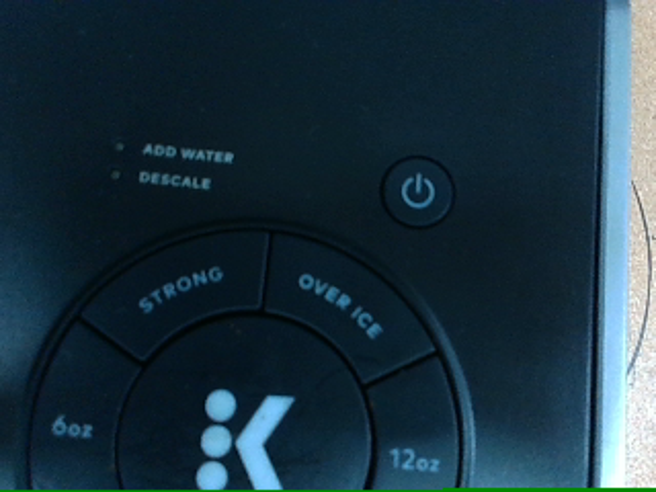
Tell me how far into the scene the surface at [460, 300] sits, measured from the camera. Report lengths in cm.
10.3 centimetres
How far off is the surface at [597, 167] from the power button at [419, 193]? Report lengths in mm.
31 millimetres
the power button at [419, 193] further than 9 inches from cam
Nope
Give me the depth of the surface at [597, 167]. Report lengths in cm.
10.7 centimetres
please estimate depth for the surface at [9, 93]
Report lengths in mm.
106 millimetres
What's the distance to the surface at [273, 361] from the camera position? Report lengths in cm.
9.9 centimetres
